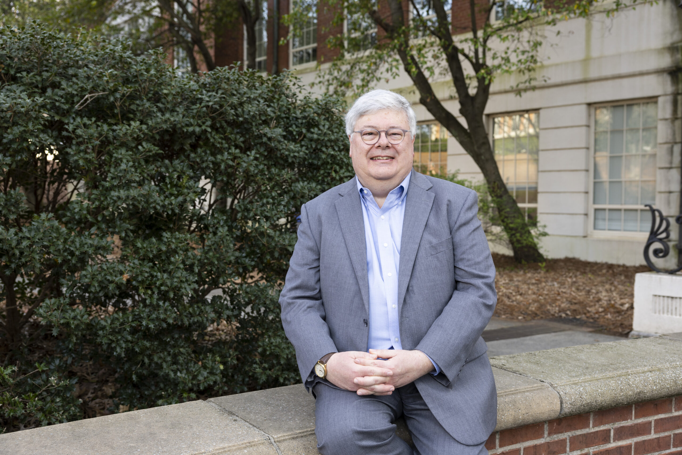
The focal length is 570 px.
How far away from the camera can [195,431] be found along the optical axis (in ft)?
7.24

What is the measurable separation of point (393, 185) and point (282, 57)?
1865 centimetres

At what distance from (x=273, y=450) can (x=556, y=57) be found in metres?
12.6

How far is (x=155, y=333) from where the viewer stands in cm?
341

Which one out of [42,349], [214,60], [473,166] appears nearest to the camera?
[42,349]

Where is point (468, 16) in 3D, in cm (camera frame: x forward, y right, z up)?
(1409, 315, 521)

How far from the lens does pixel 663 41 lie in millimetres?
11047

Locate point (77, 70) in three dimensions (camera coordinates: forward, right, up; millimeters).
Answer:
(3334, -1546, 919)

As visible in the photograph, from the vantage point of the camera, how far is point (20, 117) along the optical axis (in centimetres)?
308

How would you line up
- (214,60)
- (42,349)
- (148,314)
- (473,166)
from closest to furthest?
1. (148,314)
2. (42,349)
3. (473,166)
4. (214,60)

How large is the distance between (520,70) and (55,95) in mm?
9517

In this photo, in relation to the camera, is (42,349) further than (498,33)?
No

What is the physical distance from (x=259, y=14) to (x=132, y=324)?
1443cm

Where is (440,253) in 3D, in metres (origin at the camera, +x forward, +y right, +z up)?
(2.32, 0.41, -0.11)

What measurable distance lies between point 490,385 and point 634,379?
1020mm

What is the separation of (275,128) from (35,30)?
1511 mm

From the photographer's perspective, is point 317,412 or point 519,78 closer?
point 317,412

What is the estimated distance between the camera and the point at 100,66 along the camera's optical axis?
134 inches

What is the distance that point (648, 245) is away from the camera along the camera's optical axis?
5910mm

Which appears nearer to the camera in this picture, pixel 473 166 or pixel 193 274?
pixel 193 274

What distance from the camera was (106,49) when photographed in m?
3.48

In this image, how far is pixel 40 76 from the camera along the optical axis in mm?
3340

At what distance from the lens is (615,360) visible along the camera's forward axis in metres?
3.16
